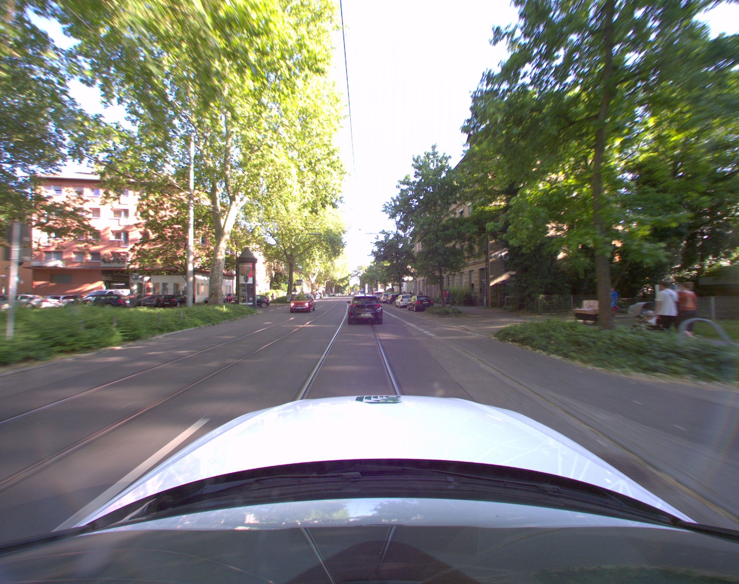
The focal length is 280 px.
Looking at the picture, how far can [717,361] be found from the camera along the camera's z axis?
5008 mm

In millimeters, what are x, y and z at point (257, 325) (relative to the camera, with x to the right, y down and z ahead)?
(-5653, 1683, 13365)

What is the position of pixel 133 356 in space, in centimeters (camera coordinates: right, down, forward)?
(-625, 168, 716)

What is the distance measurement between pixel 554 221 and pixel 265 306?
27232 millimetres

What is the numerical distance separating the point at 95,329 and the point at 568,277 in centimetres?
2406

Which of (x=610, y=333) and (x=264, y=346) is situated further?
(x=264, y=346)

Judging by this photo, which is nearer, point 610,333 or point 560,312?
point 610,333

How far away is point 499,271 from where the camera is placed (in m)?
24.2

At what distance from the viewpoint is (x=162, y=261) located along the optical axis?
1266 inches

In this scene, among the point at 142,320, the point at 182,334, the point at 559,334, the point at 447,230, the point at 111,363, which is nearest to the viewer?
the point at 111,363

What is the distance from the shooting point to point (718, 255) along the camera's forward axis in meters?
19.5

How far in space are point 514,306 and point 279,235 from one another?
32.6 meters

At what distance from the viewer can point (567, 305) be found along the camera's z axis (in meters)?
18.0

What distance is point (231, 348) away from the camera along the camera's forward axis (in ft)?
25.5

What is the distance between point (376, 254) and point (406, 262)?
542 centimetres

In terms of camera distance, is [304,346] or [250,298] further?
[250,298]

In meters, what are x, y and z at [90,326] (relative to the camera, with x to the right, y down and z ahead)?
(-8.63, 1.07, 8.41)

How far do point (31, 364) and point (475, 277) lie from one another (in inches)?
1080

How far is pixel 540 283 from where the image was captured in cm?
1772

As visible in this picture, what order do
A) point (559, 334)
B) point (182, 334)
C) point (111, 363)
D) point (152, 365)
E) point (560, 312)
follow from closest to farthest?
point (152, 365)
point (111, 363)
point (559, 334)
point (182, 334)
point (560, 312)

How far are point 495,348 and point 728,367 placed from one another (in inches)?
156

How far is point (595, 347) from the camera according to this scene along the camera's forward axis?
20.3ft

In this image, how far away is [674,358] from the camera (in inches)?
204
